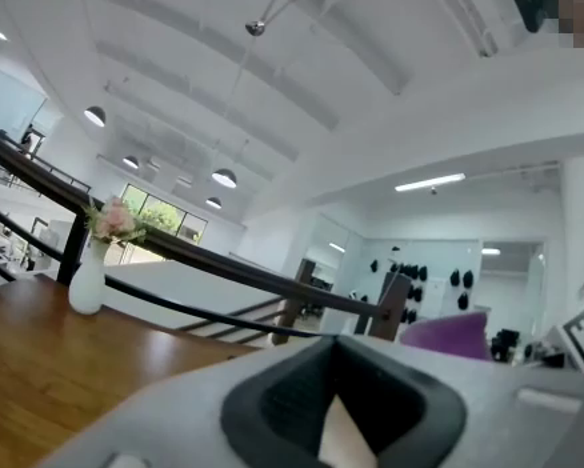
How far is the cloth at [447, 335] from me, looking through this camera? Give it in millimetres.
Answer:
178 mm, roughly.
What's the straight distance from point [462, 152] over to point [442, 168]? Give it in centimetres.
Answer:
Approximately 26.7 cm.
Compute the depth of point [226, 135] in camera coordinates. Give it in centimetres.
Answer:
Point [226, 135] sits about 502.2 cm away.
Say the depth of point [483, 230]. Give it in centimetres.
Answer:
Maybe 252.4 cm.
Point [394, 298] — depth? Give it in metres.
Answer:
1.439 m or so.
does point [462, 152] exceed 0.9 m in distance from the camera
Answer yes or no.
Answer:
yes
